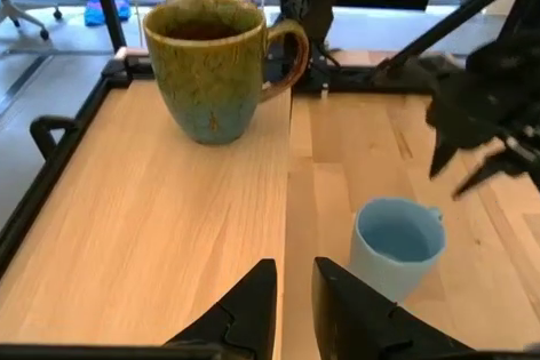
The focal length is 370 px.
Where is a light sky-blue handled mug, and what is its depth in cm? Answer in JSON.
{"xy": [398, 238], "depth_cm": 41.9}
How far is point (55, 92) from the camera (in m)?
2.417
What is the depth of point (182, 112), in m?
0.341
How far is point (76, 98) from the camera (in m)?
2.353
